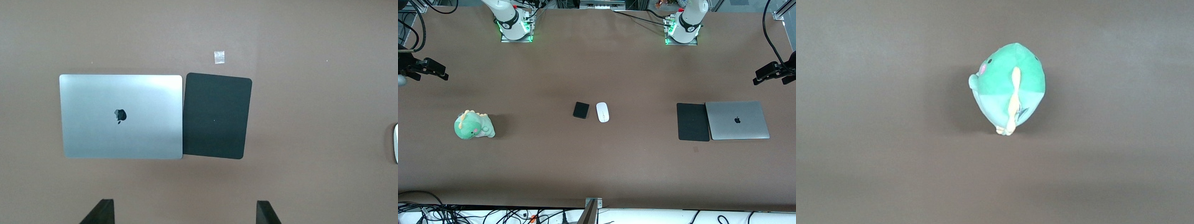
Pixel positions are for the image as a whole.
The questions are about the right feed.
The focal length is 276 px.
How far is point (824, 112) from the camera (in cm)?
58.2
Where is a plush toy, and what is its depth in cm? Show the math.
Location: (1007, 88)
Edge pixels: (985, 60), (1032, 112)
Size in pixels = √((1032 - 985)² + (112 - 60)²) = 70 px
Real size ≈ 10.5 cm
Depth = focal length · real size / size in pixels = 276 · 10.5 / 70 = 41.4 cm
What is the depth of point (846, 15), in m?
0.547
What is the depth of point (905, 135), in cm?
58.7
